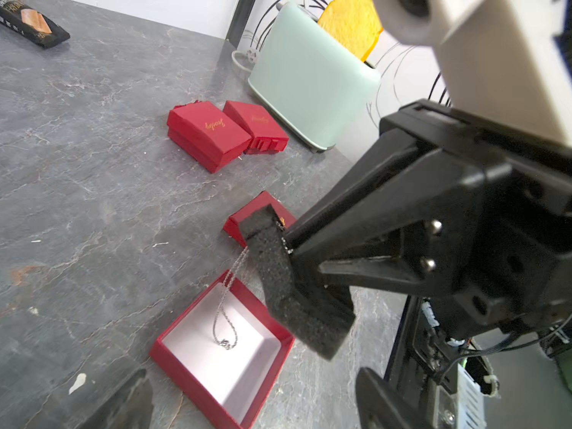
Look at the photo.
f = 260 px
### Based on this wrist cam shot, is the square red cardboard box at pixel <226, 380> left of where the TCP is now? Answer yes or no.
yes

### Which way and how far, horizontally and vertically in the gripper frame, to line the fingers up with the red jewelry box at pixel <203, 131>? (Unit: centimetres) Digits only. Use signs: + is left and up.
6.2, 4.8

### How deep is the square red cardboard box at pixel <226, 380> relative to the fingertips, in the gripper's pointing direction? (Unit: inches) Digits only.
2.7

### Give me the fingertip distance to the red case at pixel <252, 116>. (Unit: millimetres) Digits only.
389

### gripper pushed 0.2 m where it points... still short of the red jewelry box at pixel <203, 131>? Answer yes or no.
yes

